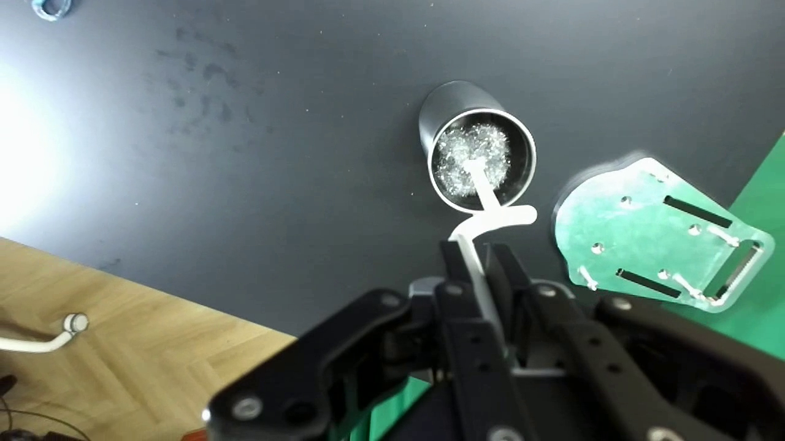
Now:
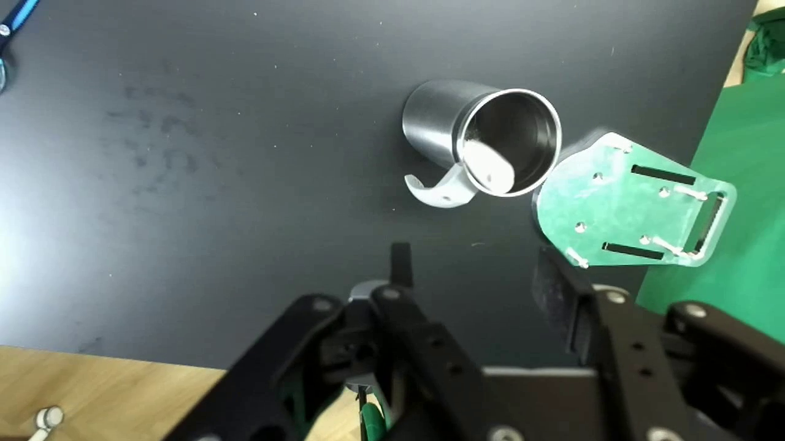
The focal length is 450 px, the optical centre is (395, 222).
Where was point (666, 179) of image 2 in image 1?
[700, 217]
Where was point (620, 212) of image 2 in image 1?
[642, 242]
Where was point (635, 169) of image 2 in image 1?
[668, 200]
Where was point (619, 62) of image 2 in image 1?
[674, 86]
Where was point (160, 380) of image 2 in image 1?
[177, 311]
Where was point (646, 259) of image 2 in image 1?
[660, 294]
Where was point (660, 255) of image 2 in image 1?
[676, 293]
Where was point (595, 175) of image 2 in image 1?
[623, 198]
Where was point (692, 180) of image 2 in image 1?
[727, 223]
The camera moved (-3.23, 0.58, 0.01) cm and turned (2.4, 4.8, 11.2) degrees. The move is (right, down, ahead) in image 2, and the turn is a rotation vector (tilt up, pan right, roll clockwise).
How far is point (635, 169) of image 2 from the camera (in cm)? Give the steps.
In image 1: (668, 200)
Lens distortion: small
Without the rotation = (668, 200) rotated by (-2.4, -4.8, -11.2) degrees = (611, 173)
Disparity in x = 611 − 635 = -24 px
Pixels from centre = 611 − 395 = 216 px
Depth = (focal length × move right − pixels from centre × move ahead) / disparity = (450 × (-3.23) − 216 × 0.01) / (-24) = (-1453.5 − 2.16) / (-24) = -1455.66 / (-24) = 60.7 cm
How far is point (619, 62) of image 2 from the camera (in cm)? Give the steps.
In image 1: (674, 86)
Lens distortion: small
Without the rotation = (674, 86) rotated by (-2.4, -4.8, -11.2) degrees = (594, 67)
Disparity in x = 594 − 619 = -25 px
Pixels from centre = 594 − 395 = 199 px
Depth = (focal length × move right − pixels from centre × move ahead) / disparity = (450 × (-3.23) − 199 × 0.01) / (-25) = (-1453.5 − 1.99) / (-25) = -1455.49 / (-25) = 58.2 cm
